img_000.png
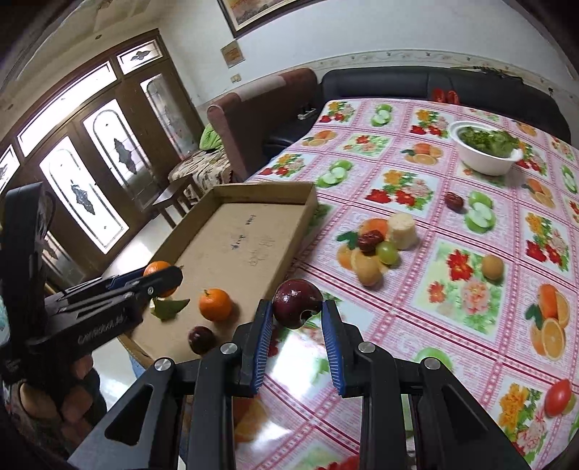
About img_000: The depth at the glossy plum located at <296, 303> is 0.12 metres.
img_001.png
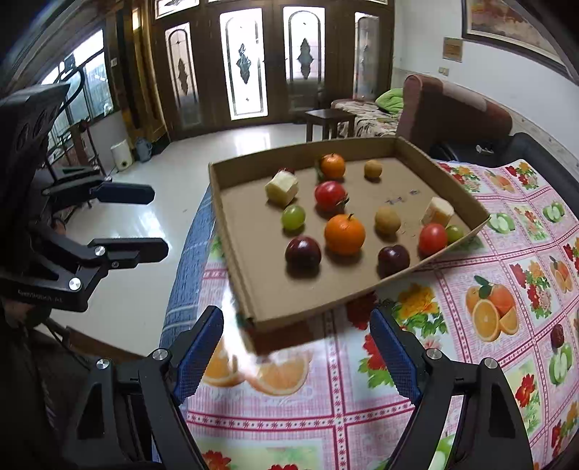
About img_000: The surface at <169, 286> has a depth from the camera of 0.16 metres.
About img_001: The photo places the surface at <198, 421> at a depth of 0.11 metres.
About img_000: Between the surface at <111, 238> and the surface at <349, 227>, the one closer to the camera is the surface at <349, 227>.
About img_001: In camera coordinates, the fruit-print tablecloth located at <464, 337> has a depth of 0.15 metres.
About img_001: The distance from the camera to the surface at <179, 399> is 0.06 metres.
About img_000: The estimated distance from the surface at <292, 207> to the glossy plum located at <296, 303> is 0.24 metres.
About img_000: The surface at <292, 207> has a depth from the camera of 0.33 metres.
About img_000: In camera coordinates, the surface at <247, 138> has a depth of 1.29 metres.
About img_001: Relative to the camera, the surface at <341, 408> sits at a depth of 0.12 metres.
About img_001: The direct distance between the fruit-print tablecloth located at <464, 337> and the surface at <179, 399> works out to 0.22 metres.
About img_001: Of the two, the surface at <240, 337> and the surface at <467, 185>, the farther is the surface at <467, 185>.
